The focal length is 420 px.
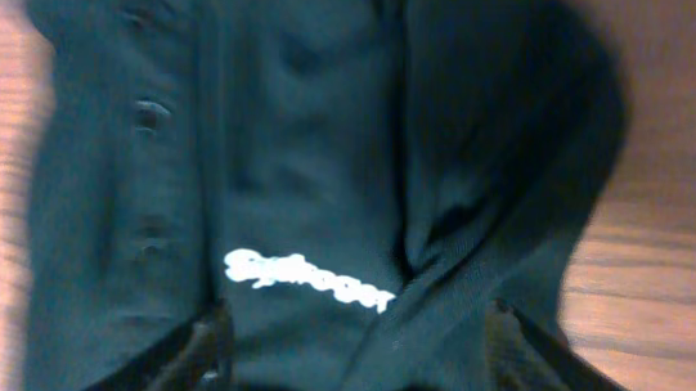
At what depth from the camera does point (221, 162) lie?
156 mm

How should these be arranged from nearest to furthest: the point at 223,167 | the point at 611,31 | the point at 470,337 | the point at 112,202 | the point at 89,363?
the point at 611,31 < the point at 470,337 < the point at 223,167 < the point at 112,202 < the point at 89,363

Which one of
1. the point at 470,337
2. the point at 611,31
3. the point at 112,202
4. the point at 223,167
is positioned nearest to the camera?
the point at 611,31

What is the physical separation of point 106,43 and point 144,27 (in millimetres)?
22

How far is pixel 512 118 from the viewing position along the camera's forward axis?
0.121 metres

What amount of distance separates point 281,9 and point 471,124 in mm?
74

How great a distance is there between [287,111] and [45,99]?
125mm

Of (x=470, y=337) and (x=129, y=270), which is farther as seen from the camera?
(x=129, y=270)

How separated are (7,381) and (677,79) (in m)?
0.321

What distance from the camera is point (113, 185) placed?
0.580ft

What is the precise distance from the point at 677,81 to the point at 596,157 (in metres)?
0.029

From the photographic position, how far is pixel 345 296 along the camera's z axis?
14.6 centimetres

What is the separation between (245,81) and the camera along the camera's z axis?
148 mm

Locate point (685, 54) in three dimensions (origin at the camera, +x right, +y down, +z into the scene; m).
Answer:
(0.093, -0.039, 0.110)

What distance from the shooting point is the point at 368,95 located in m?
0.134

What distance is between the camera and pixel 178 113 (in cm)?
15.9

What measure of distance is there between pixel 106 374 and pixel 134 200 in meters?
0.087

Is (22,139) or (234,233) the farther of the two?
(22,139)

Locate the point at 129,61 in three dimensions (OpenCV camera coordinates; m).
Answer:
(-0.086, -0.053, 0.163)

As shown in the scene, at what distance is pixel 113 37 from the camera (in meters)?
0.164

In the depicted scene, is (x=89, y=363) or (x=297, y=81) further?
(x=89, y=363)

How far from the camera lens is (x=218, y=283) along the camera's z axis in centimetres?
16.5

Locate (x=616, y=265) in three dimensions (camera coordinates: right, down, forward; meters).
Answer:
(0.081, 0.021, 0.123)
